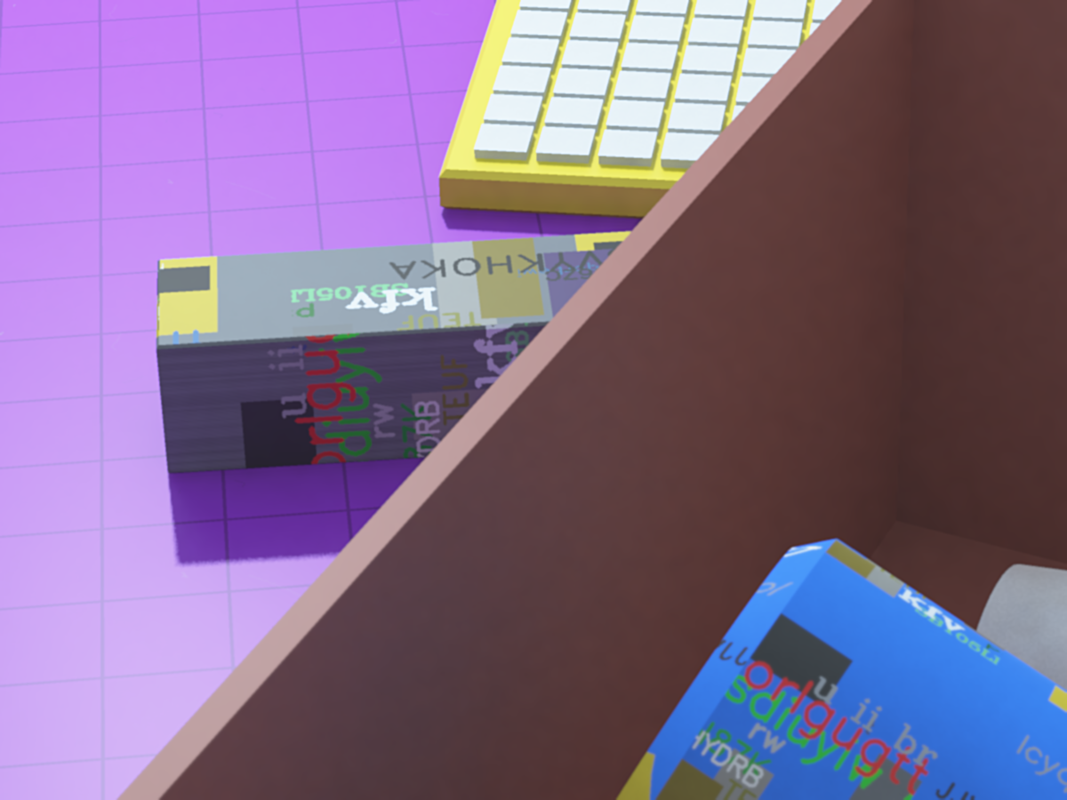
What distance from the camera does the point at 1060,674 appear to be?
85.6cm

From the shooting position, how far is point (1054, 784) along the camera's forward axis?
0.665 meters

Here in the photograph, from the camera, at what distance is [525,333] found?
1011 millimetres

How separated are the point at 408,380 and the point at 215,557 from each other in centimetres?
7.2

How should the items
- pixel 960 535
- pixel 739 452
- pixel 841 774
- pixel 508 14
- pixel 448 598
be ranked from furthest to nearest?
pixel 508 14
pixel 960 535
pixel 739 452
pixel 448 598
pixel 841 774

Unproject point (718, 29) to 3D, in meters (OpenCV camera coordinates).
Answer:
(0.059, -0.118, 1.202)

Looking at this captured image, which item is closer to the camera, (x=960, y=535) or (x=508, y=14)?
(x=960, y=535)

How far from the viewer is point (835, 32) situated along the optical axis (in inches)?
34.28

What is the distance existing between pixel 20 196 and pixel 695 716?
54.1cm

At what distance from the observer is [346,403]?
1019mm

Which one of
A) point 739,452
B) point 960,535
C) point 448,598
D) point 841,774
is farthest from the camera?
point 960,535

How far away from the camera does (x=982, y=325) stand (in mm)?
951

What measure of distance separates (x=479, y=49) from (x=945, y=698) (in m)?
0.593

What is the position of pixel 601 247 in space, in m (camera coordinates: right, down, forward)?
(0.019, -0.042, 1.042)

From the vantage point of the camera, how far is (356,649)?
702mm

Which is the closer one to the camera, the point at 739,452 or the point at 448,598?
the point at 448,598

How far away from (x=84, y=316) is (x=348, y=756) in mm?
411

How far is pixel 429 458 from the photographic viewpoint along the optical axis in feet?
2.386

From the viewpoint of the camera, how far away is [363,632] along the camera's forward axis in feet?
2.306

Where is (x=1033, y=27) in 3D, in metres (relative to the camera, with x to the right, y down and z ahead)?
(0.120, -0.089, 0.900)

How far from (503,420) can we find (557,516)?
0.043 meters

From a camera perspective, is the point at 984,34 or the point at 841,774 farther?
the point at 984,34

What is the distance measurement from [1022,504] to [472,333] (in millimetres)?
154
